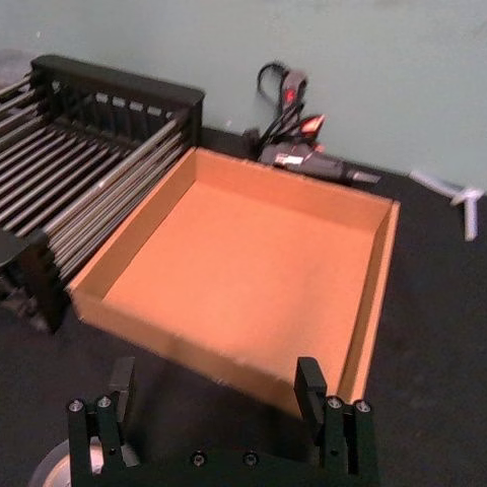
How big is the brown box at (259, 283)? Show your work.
Actual span ≈ 20.1 cm
Endpoints: (107, 242), (379, 316)
Apparent span = √((379 - 107)² + (316 - 242)²) = 282 px
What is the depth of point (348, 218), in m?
0.373
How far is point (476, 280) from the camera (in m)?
0.333
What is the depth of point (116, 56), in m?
0.514
